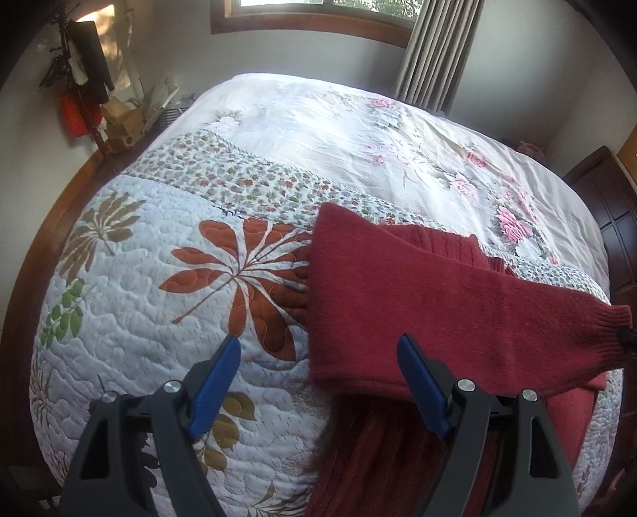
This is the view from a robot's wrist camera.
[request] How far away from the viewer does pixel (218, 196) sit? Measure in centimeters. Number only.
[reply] 27
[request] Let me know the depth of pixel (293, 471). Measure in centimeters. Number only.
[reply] 14
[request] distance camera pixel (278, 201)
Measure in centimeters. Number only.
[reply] 31
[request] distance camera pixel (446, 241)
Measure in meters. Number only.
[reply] 0.29
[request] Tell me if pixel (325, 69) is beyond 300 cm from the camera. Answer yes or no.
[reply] No
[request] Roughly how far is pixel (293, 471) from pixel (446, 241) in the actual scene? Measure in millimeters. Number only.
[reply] 309
